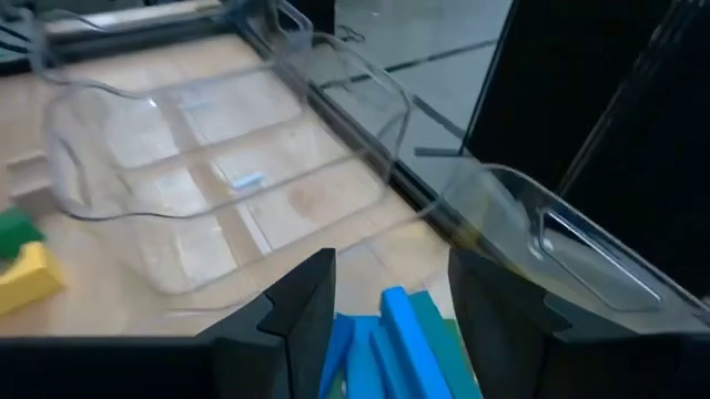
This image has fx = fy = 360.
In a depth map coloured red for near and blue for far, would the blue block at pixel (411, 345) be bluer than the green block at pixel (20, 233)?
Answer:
No
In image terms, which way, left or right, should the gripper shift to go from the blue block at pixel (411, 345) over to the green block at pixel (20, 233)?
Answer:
Left
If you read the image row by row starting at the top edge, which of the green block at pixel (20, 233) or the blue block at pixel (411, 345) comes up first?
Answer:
The green block
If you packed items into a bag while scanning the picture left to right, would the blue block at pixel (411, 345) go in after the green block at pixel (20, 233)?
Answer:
Yes
